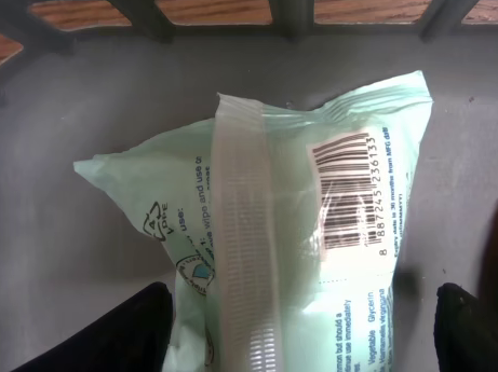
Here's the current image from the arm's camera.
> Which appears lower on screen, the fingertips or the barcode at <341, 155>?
The fingertips.
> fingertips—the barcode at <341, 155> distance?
About 1.9in.
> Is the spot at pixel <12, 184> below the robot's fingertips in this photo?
No.
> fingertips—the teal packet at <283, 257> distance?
About 1.4in.
